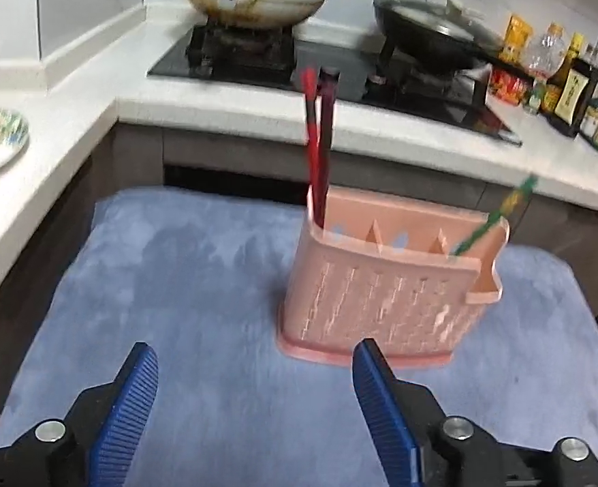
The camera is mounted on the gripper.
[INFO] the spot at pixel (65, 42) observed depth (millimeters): 608
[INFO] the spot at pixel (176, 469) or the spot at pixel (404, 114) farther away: spot at pixel (404, 114)
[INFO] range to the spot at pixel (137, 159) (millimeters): 678
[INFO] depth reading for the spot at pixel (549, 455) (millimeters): 71
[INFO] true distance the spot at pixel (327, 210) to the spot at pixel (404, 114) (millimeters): 485
